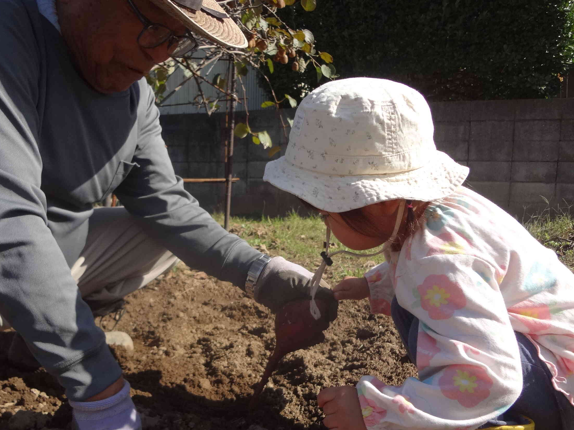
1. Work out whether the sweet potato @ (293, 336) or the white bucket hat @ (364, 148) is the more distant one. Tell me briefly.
The sweet potato is the farther one.
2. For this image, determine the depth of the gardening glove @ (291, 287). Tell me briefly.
The gardening glove @ (291, 287) sits about 1.170 m away.
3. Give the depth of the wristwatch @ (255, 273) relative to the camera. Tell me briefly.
I'd say 1.199 m.
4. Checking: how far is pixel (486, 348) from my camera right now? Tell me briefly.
About 0.839 m.
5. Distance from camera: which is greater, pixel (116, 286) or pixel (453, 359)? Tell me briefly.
It's pixel (116, 286).
